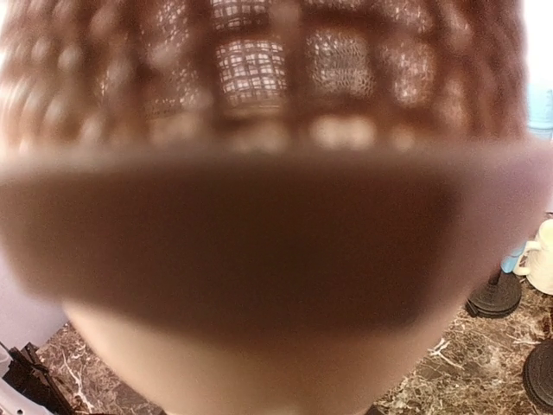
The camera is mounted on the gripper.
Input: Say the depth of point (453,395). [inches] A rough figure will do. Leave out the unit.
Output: 10
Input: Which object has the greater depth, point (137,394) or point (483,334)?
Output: point (137,394)
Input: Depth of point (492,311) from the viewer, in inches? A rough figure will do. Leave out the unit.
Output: 13
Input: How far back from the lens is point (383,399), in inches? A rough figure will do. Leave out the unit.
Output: 11
